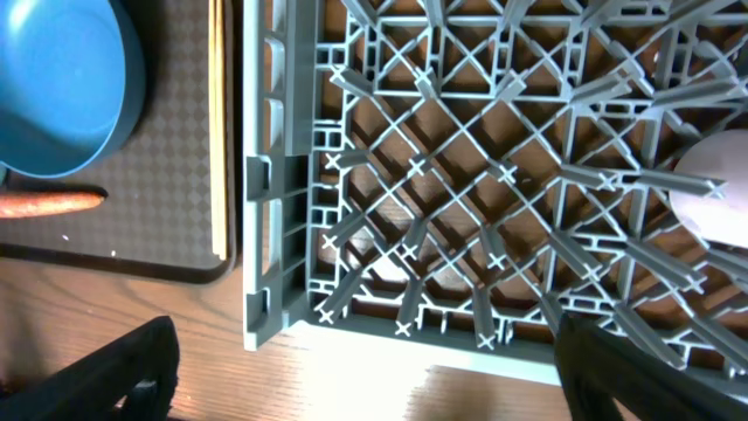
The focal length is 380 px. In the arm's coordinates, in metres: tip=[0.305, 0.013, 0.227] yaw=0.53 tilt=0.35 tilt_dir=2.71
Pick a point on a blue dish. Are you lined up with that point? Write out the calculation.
Blue dish: pixel (71, 54)
Spot straight below the gripper: (428, 213)
Gap right in the image ≈ -0.352 m
Gap up in the image ≈ 0.146 m
Image right, in the arm's axes = (cos(yaw), sin(yaw)) = (cos(0.53), sin(0.53)) = (0.863, 0.506)
Image up, in the arm's axes = (-sin(yaw), cos(yaw)) = (-0.506, 0.863)
Move = gap right × image right + gap up × image up = -0.352 × (0.863, 0.506) + 0.146 × (-0.506, 0.863) = (-0.378, -0.052) m
New position = tip + move = (0.305, 0.013) + (-0.378, -0.052) = (-0.073, -0.039) m
Distance to move = √((-0.378)² + (-0.052)²) = 0.382 m
Lined up (within 0.02 m)? 0.382 ≥ 0.02, so no
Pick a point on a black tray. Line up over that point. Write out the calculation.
Black tray: pixel (142, 237)
Spot straight below the gripper: (428, 213)
Gap right in the image ≈ -0.298 m
Gap up in the image ≈ -0.039 m
Image right, in the arm's axes = (cos(yaw), sin(yaw)) = (cos(0.53), sin(0.53)) = (0.863, 0.506)
Image up, in the arm's axes = (-sin(yaw), cos(yaw)) = (-0.506, 0.863)
Move = gap right × image right + gap up × image up = -0.298 × (0.863, 0.506) + (-0.039) × (-0.506, 0.863) = (-0.237, -0.184) m
New position = tip + move = (0.305, 0.013) + (-0.237, -0.184) = (0.068, -0.171) m
Distance to move = √((-0.237)² + (-0.184)²) = 0.300 m
Lined up to begin with (within 0.02 m)? 0.300 ≥ 0.02, so no
